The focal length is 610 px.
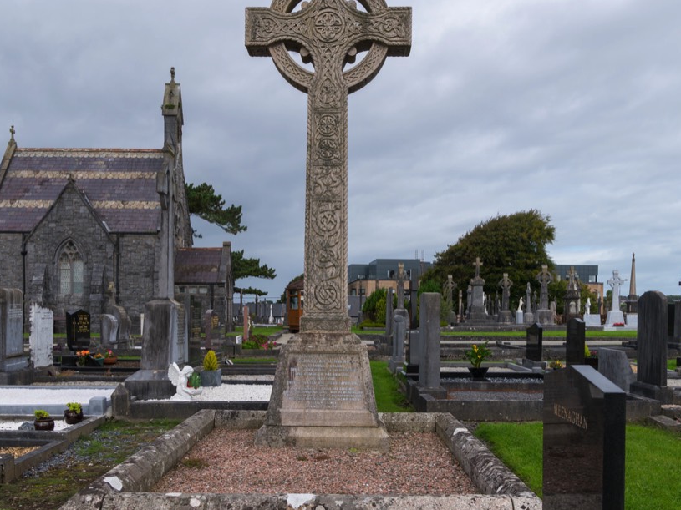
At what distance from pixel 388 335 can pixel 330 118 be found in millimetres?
15700

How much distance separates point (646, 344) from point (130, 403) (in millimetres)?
8362

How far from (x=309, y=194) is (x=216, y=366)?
22.7 ft

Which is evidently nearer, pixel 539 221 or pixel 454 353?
pixel 454 353

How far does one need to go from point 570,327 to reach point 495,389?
1.97 metres

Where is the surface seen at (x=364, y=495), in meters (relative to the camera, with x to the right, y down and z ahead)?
(0.16, 1.56, 4.04)

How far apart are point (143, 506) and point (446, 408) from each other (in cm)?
628

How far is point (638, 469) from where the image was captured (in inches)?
241

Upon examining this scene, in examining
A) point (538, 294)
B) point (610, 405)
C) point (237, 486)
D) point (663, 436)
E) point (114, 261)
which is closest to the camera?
point (610, 405)

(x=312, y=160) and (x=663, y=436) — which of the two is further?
(x=663, y=436)

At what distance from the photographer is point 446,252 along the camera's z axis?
5765 centimetres

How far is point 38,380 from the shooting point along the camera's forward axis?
1483 cm

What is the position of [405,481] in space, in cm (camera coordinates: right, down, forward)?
(54, 185, 508)

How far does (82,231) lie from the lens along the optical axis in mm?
36224

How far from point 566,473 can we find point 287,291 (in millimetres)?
33307

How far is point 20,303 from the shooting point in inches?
579

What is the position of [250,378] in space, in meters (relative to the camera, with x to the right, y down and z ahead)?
(-1.97, 2.71, 13.78)

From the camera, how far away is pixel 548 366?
45.0 ft

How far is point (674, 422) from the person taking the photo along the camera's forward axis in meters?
8.53

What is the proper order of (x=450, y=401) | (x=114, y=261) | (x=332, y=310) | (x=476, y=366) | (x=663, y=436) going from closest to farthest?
(x=332, y=310), (x=663, y=436), (x=450, y=401), (x=476, y=366), (x=114, y=261)

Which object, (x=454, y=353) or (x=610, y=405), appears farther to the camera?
(x=454, y=353)

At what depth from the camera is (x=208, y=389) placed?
12056 millimetres

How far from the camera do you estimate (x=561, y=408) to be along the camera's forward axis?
2.95 meters
